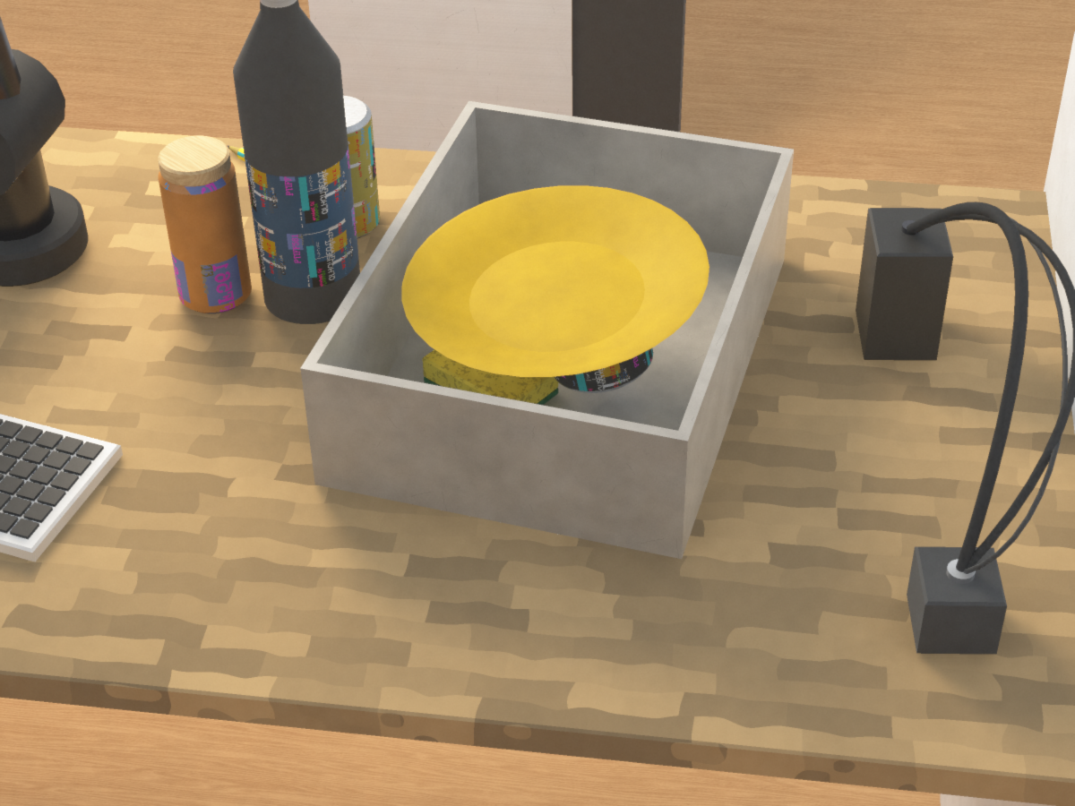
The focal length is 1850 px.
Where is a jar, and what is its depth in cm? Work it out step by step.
Pixel: (204, 224)
Edges: (191, 136), (216, 312)
Apparent size = √((216 - 191)² + (312 - 136)²) = 178 px
Actual size ≈ 15.8 cm
Depth = focal length · actual size / apparent size = 1850 · 15.8 / 178 = 164.2 cm
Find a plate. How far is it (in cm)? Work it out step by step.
Pixel: (554, 281)
Edges: (403, 298), (708, 264)
Apparent size = √((708 - 403)² + (298 - 264)²) = 307 px
Actual size ≈ 24.7 cm
Depth = focal length · actual size / apparent size = 1850 · 24.7 / 307 = 148.8 cm
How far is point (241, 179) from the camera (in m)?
1.81
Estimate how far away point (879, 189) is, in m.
1.78
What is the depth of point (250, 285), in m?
1.66
